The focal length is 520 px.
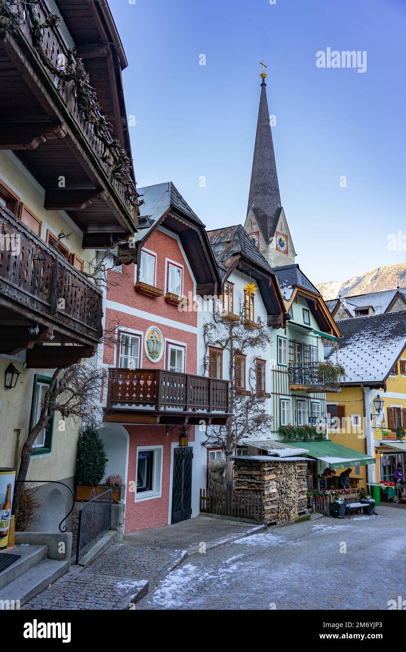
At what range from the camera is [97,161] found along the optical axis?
958cm

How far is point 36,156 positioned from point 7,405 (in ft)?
14.9

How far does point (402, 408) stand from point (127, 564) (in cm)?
2631

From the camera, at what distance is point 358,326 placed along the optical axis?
36.6 m

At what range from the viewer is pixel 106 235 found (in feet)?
43.5

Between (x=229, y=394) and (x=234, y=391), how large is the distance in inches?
10.4

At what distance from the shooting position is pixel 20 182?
31.1 feet

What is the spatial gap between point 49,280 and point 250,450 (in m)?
16.3

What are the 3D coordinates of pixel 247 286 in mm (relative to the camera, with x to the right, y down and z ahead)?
(1989, -1760, 23078)

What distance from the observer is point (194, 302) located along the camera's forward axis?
64.5ft

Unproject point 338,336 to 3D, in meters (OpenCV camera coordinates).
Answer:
(8.21, 0.64, 31.53)

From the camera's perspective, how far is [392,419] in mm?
31484

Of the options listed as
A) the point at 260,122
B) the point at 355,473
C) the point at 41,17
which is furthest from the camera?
the point at 260,122

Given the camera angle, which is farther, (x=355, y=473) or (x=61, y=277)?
(x=355, y=473)

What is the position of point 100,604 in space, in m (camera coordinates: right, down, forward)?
(-1.53, 4.16, 7.76)

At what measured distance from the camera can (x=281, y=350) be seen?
84.5ft

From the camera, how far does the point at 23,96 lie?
289 inches

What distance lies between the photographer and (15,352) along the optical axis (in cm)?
842

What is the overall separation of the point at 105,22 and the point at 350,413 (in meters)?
24.5

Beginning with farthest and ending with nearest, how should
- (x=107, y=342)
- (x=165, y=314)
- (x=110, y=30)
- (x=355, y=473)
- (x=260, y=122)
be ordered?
1. (x=260, y=122)
2. (x=355, y=473)
3. (x=165, y=314)
4. (x=107, y=342)
5. (x=110, y=30)

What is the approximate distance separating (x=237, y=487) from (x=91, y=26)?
14.3m

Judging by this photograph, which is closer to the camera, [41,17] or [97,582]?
[41,17]
